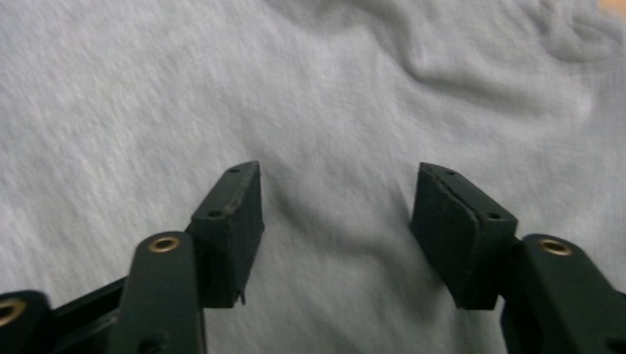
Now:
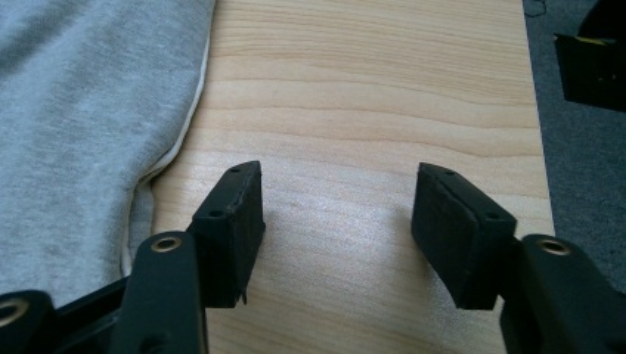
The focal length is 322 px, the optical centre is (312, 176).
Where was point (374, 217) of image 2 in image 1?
moved
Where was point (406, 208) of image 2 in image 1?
moved
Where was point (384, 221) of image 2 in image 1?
moved
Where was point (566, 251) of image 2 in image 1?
on the gripper
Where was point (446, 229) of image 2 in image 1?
on the gripper
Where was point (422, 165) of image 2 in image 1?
on the gripper
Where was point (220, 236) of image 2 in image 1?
on the gripper
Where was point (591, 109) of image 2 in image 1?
out of view
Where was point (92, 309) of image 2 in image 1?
on the gripper
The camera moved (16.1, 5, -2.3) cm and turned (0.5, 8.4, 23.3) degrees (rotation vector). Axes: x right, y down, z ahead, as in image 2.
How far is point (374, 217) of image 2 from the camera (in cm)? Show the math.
Match in image 1: it moved, so can't triangulate
Estimated depth ≈ 11.3 cm
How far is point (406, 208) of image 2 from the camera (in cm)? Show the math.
Match in image 1: it moved, so can't triangulate
Estimated depth ≈ 11.4 cm
